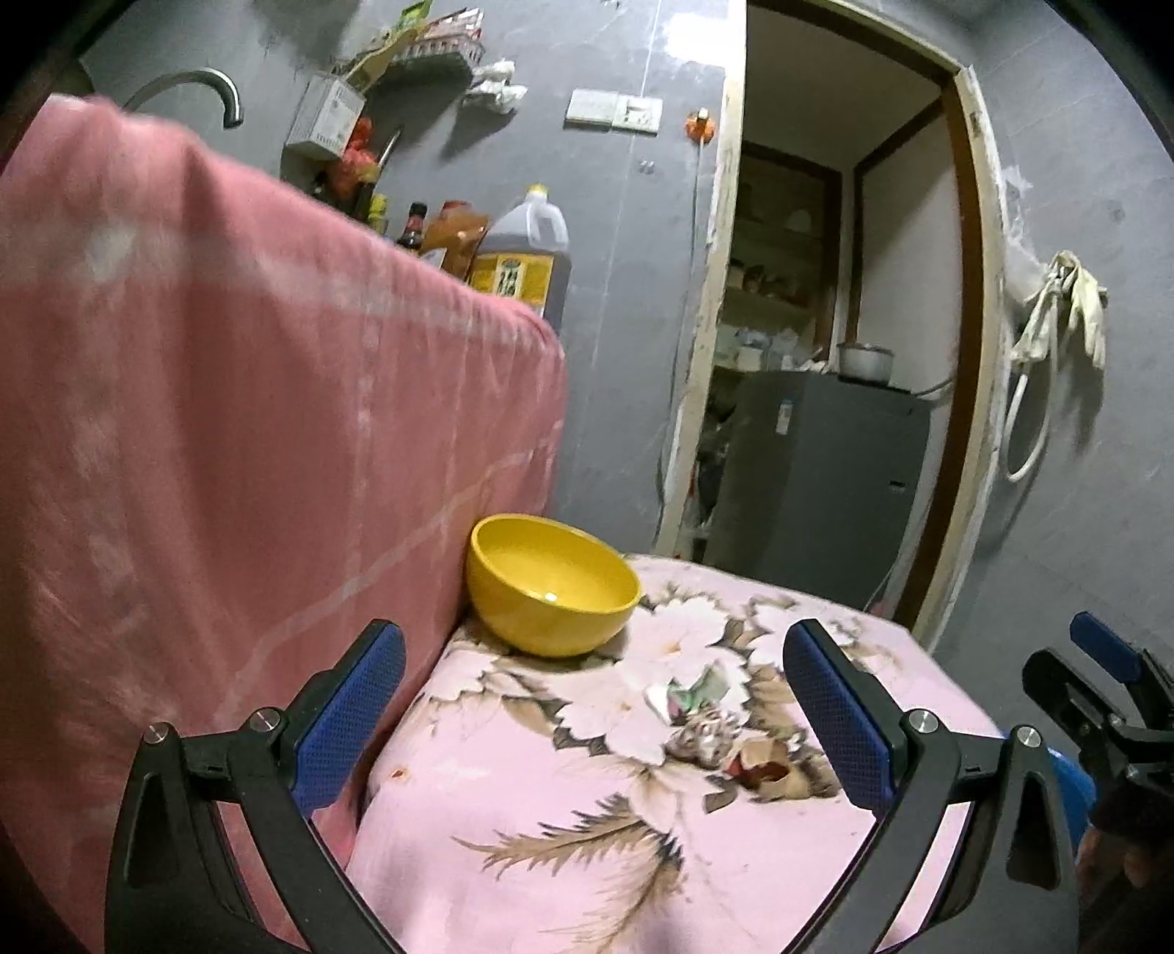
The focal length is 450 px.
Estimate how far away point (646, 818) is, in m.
0.18
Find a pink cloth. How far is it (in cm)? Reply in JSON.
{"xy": [257, 440], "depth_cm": 8.7}
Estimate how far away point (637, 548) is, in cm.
78.8
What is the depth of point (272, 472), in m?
0.10
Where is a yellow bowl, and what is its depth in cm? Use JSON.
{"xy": [551, 583], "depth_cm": 39.3}
